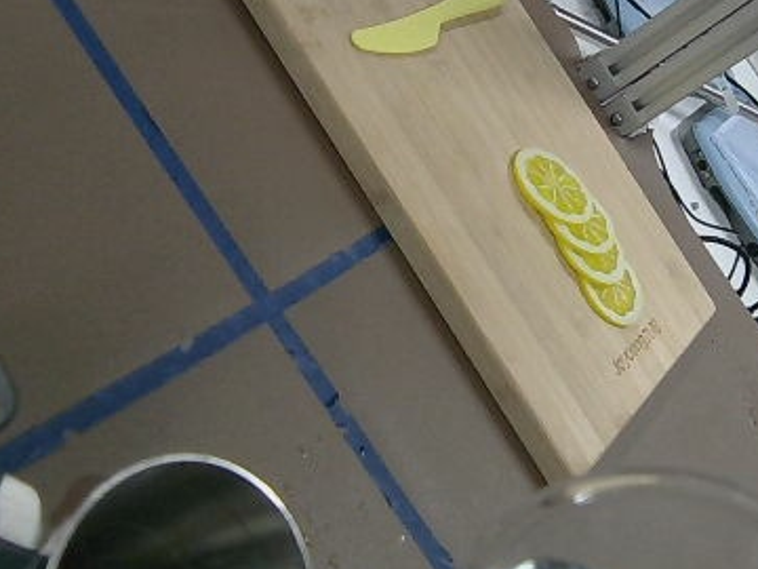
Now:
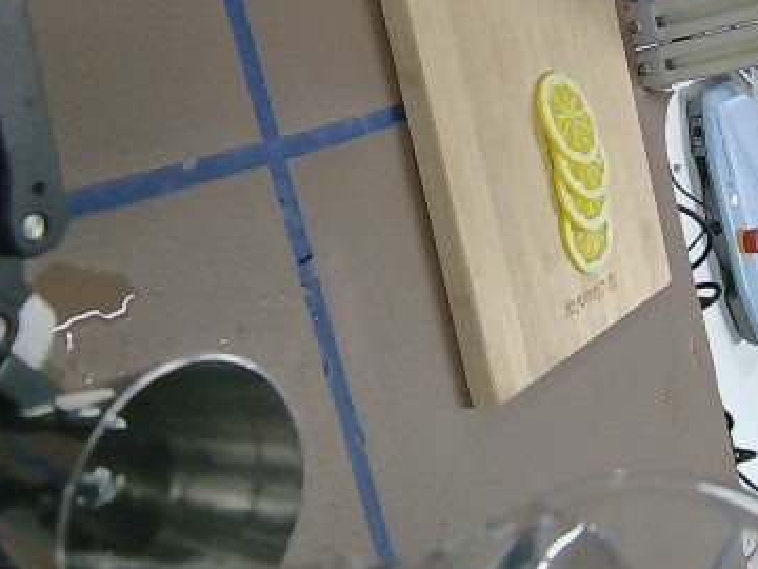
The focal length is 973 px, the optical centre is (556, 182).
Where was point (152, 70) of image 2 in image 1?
[123, 269]
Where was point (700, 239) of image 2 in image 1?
[737, 263]
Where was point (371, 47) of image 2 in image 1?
[335, 182]
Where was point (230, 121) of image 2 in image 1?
[215, 292]
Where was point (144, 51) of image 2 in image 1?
[109, 254]
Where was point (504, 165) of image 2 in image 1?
[503, 249]
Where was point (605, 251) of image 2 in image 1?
[636, 300]
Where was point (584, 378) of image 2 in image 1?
[661, 430]
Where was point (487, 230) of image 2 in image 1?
[507, 316]
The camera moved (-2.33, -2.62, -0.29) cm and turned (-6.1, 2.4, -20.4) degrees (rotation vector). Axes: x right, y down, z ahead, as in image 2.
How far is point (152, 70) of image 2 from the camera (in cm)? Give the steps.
Same point in image 1: (123, 269)
Lens distortion: small
Corrected for the turn = (123, 269) rotated by (6.1, -2.4, 20.4) degrees = (87, 1)
Disparity in y = 1 - 70 = -69 px
Pixels from centre = 1 - 182 = -181 px
Depth = (focal length · move down - pixels from centre · move ahead) / disparity = (973 · (-2.62) - (-181) · (-0.29)) / (-69) = (-2549.26 - 52.49) / (-69) = -2601.75 / (-69) = 37.7 cm
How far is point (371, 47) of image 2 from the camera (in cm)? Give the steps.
Same point in image 1: (335, 182)
Lens distortion: small
Corrected for the turn = (335, 182) rotated by (6.1, -2.4, 20.4) degrees = (323, -7)
Disparity in y = -7 - 47 = -54 px
Pixels from centre = -7 - 182 = -189 px
Depth = (focal length · move down - pixels from centre · move ahead) / disparity = (973 · (-2.62) - (-189) · (-0.29)) / (-54) = (-2549.26 - 54.81) / (-54) = -2604.07 / (-54) = 48.2 cm
